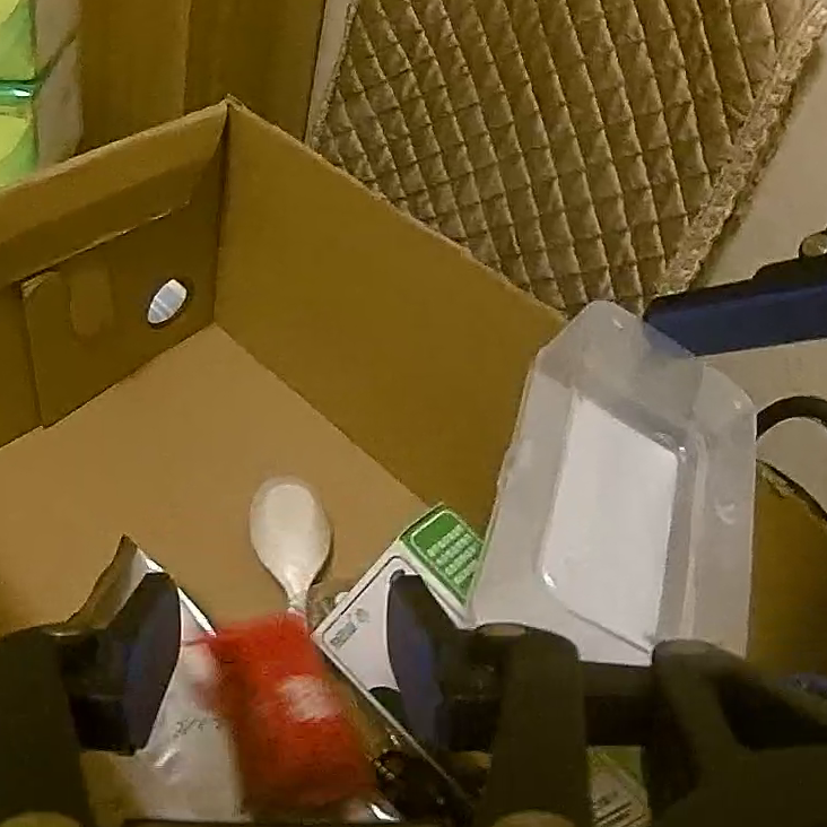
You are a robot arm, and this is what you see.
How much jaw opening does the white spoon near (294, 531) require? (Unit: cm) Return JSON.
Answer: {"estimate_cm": 3.2}
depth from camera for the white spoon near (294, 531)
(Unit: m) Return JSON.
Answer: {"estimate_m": 0.324}
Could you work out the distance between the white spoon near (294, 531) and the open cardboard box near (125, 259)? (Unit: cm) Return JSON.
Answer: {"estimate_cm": 12.8}
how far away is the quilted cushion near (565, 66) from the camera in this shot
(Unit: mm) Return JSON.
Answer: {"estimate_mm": 620}
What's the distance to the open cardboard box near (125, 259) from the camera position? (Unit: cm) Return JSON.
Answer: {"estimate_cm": 33.5}
